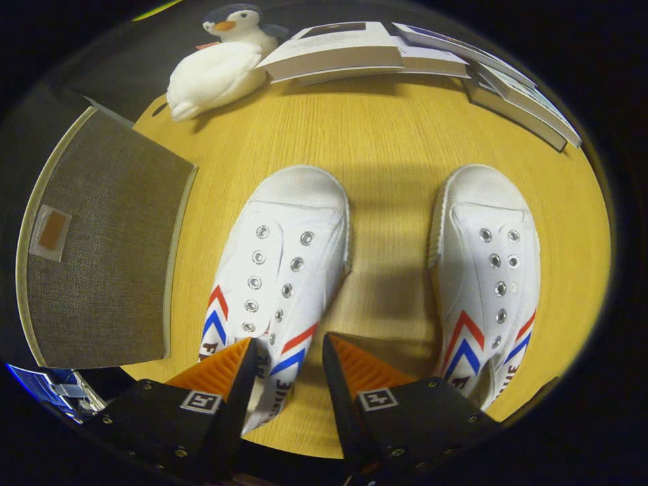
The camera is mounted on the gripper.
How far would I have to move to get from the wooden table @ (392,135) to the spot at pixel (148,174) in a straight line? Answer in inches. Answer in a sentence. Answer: The direct distance between the wooden table @ (392,135) and the spot at pixel (148,174) works out to 9.9 in.
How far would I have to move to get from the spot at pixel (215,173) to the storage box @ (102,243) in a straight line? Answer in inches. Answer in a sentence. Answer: The direct distance between the spot at pixel (215,173) and the storage box @ (102,243) works out to 6.1 in.
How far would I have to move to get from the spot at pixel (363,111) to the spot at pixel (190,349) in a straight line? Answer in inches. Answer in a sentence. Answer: The direct distance between the spot at pixel (363,111) and the spot at pixel (190,349) works out to 13.9 in.
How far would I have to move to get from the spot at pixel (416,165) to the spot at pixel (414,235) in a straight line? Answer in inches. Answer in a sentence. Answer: The direct distance between the spot at pixel (416,165) and the spot at pixel (414,235) works out to 3.0 in.
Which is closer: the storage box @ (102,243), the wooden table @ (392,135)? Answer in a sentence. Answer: In this photo, of the storage box @ (102,243) and the wooden table @ (392,135), the one closer to the camera is the storage box.
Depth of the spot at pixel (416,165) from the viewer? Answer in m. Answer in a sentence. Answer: The spot at pixel (416,165) has a depth from the camera of 0.179 m.
